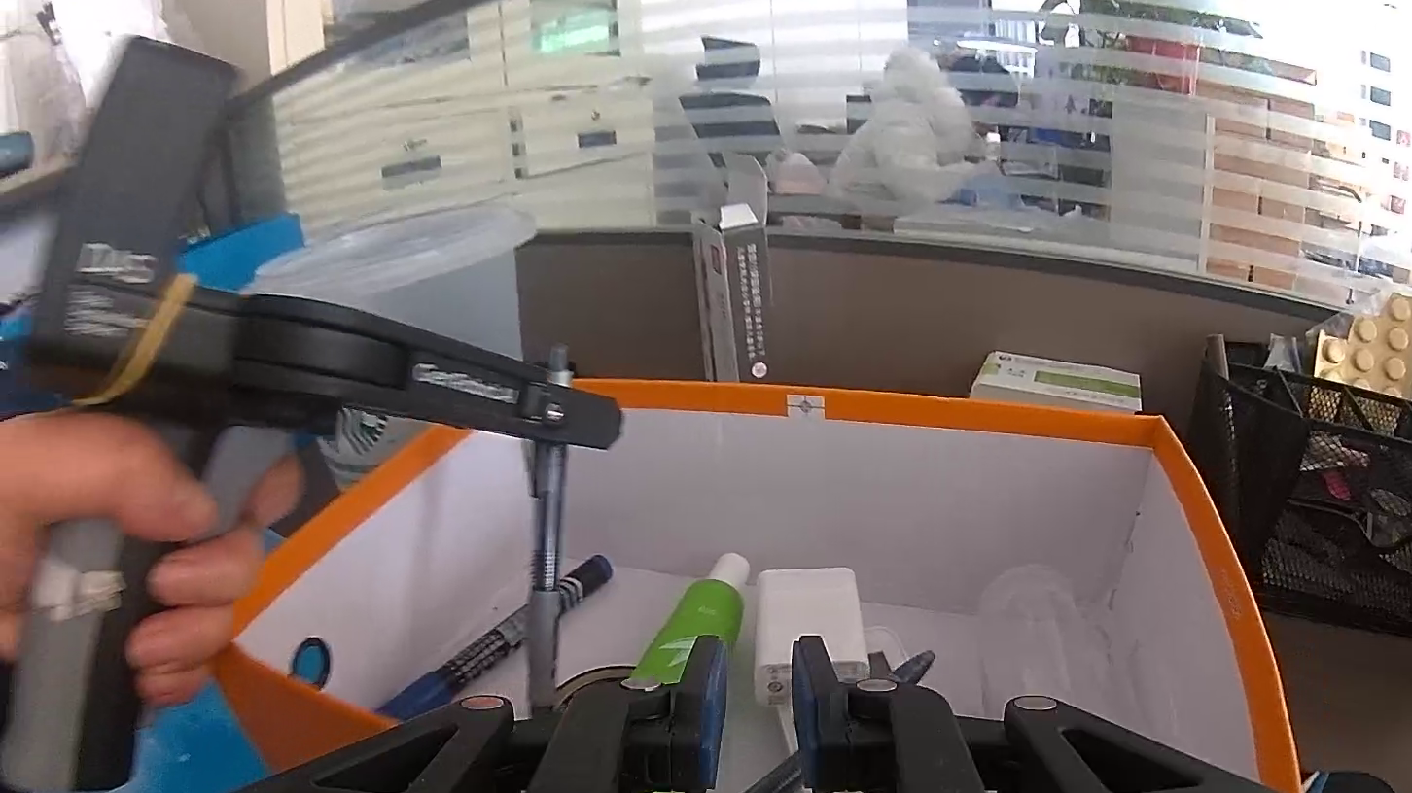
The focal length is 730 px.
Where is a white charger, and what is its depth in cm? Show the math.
Pixel: (796, 600)
Edge pixels: (755, 638), (863, 631)
Size in the image = √((863 - 755)² + (638 - 631)²) = 108 px
Physical size ≈ 3.8 cm
Depth = focal length × physical size / size in the image = 730 × 3.8 / 108 = 25.7 cm
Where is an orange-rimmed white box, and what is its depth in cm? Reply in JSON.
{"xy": [926, 495], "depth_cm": 28.7}
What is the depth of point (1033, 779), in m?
0.074
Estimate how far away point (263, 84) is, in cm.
61.1
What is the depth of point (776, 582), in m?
0.276
